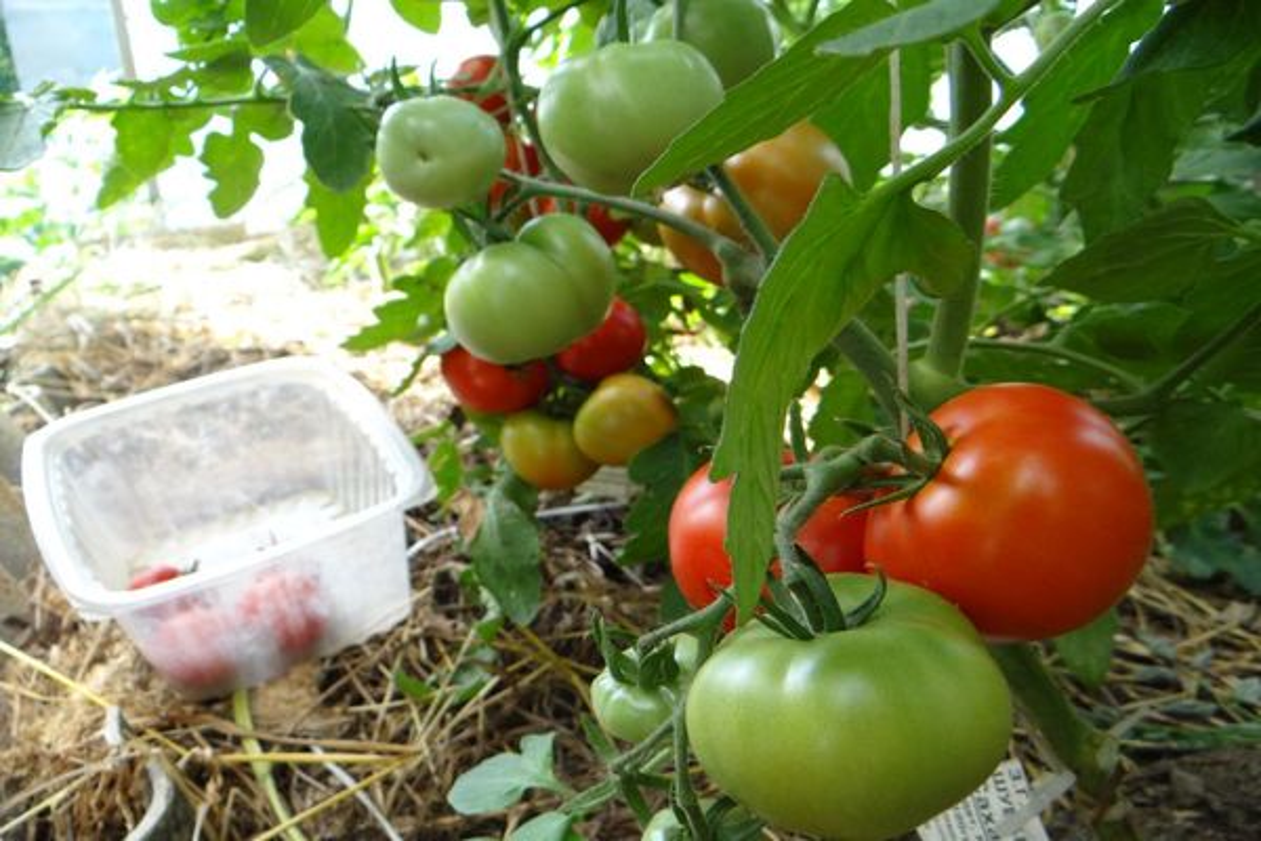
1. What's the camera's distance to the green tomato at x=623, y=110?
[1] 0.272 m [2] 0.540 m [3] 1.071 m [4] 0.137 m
[2]
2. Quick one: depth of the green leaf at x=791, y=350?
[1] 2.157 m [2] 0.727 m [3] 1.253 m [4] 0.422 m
[4]
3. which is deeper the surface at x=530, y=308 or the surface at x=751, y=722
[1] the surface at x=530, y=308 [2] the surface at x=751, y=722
[1]
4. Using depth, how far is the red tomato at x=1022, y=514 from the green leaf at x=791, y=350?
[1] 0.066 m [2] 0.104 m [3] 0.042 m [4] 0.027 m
[2]
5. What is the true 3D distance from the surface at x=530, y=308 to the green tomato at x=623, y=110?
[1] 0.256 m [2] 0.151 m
[2]
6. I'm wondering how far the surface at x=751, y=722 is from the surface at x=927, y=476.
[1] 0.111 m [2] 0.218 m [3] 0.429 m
[1]
